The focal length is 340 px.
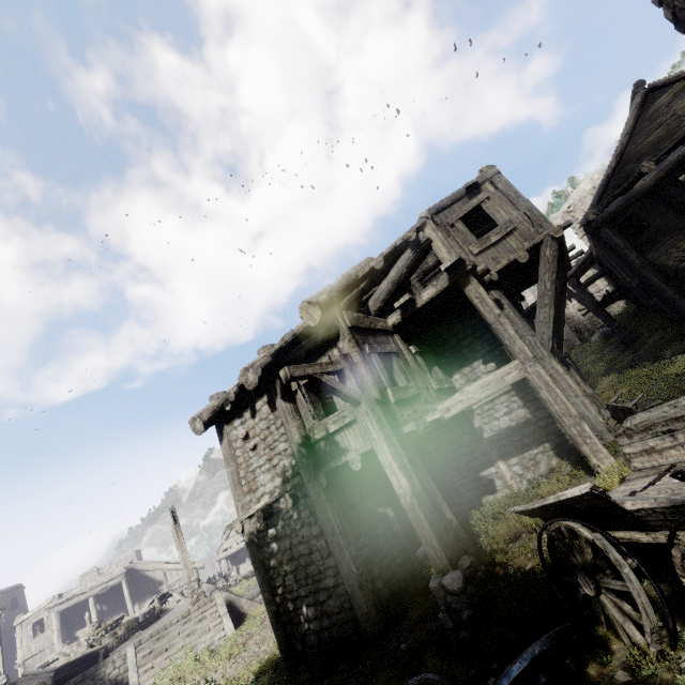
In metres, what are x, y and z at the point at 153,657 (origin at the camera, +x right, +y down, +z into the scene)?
(-7.88, 13.14, 14.28)

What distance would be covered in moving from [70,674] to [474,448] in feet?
63.8

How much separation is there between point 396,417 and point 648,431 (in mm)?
3846

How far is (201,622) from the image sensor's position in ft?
50.8

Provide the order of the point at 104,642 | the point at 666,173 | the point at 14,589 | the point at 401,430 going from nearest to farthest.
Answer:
the point at 401,430
the point at 666,173
the point at 104,642
the point at 14,589

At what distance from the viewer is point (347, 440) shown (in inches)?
290

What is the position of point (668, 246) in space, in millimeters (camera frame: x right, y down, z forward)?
(13136, -3861, 13805)

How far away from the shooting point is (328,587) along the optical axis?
7.20 meters

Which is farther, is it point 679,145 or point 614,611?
point 679,145

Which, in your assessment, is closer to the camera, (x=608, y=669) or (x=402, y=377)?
(x=608, y=669)

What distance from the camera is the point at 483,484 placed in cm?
1013

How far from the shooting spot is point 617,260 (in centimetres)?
1631

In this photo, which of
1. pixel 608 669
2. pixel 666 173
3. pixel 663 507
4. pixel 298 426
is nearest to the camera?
pixel 663 507

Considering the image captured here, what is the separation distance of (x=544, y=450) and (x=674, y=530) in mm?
7730

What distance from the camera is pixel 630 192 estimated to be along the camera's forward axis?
12867 mm

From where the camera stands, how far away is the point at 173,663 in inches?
506

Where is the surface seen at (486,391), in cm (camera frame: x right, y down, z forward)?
(337, 114, 802)

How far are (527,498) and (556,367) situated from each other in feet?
11.3

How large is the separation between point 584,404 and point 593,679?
278 inches

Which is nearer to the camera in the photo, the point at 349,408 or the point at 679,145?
the point at 349,408

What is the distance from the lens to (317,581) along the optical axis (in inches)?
290

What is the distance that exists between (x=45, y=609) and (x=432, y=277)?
36.7 meters

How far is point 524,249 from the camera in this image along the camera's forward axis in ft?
32.1
